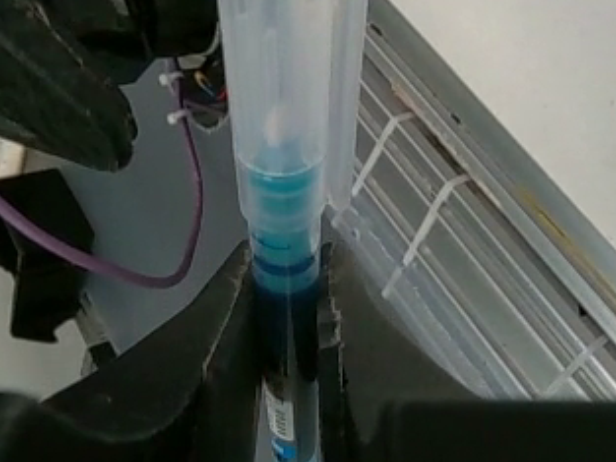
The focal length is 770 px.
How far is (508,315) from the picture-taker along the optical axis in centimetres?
37.6

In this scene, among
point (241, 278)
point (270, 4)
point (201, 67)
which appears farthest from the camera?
point (201, 67)

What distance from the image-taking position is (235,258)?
135 millimetres

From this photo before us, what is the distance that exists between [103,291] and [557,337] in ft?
1.879

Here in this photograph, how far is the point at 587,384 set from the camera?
1.143 ft

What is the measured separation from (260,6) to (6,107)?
0.058 metres

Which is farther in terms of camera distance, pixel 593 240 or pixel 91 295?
pixel 91 295

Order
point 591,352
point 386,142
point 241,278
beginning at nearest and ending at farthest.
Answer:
point 241,278, point 591,352, point 386,142

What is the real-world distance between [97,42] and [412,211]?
0.631 ft

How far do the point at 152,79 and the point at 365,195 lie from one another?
0.257 metres

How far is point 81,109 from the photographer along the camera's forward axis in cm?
10.4

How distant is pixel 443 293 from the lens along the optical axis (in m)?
0.407

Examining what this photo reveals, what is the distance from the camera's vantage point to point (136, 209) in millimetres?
705

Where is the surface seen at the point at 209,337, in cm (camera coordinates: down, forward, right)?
(1.3, 9.8, -1.2)

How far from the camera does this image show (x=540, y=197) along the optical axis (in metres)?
0.343

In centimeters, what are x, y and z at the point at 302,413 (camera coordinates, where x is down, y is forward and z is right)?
(3.2, 13.7, -0.1)

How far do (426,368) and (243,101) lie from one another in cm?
3.6

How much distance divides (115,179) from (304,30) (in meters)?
0.684

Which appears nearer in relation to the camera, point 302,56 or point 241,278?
point 302,56

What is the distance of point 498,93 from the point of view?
13.41 inches

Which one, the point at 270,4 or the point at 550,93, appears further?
the point at 550,93

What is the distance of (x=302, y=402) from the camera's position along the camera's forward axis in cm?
13.3

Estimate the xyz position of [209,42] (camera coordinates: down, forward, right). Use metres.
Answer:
(-0.119, 0.482, -0.062)
